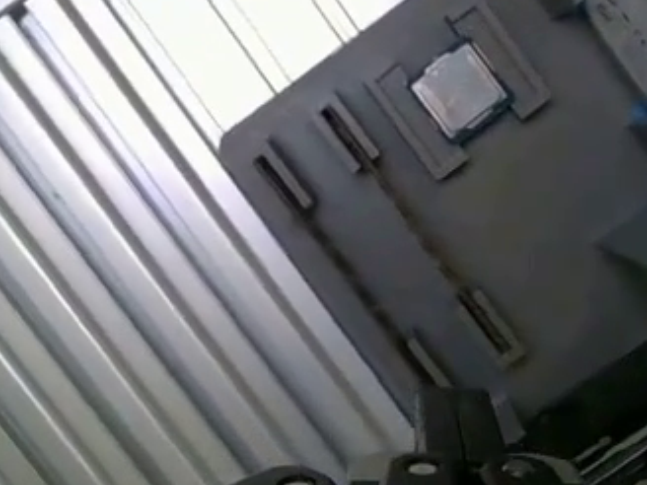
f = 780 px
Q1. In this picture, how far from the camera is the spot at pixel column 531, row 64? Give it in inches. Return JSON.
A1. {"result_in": 13.5}

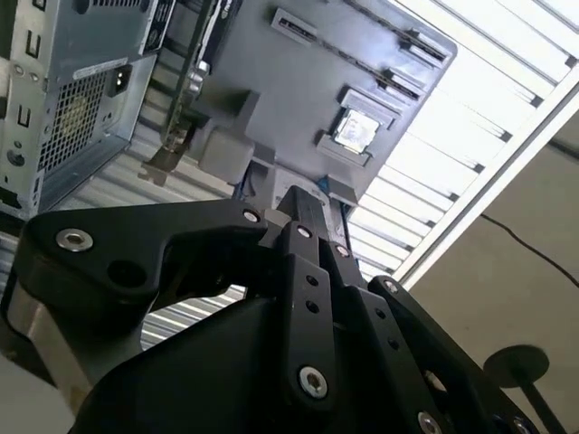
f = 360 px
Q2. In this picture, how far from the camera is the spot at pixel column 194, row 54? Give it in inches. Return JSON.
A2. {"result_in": 9.8}

